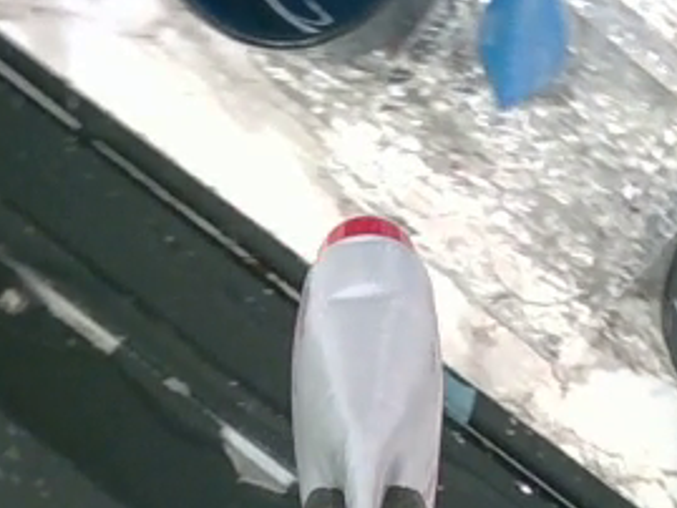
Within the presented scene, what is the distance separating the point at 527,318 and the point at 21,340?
222mm

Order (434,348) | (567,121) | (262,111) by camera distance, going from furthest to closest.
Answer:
(262,111) > (567,121) > (434,348)

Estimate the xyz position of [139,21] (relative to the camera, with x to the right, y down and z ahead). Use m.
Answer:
(-0.079, -0.092, 0.418)

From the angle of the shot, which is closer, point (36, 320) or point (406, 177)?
point (406, 177)

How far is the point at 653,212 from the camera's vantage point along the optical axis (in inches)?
15.09

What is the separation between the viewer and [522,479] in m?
0.411

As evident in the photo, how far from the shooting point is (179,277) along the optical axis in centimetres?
43.0

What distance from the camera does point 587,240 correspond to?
38.9 centimetres

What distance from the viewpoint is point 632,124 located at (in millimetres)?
381

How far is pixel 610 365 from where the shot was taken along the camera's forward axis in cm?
39.4

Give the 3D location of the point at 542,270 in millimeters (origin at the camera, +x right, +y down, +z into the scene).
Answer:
(82, 7, 395)

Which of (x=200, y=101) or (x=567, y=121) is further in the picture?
(x=200, y=101)

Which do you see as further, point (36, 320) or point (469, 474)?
point (36, 320)

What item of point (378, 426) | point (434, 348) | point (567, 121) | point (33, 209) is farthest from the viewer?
point (33, 209)

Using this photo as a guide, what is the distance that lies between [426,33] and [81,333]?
194mm

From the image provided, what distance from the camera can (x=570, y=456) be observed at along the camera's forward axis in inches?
15.96

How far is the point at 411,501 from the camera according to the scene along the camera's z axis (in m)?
0.132

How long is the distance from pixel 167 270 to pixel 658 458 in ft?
0.729

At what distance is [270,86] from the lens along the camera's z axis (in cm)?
40.9

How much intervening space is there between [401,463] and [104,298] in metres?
0.313

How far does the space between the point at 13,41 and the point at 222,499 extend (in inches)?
8.34

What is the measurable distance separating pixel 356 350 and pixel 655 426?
0.843 feet

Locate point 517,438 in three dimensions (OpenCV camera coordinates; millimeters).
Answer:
(76, 79, 411)
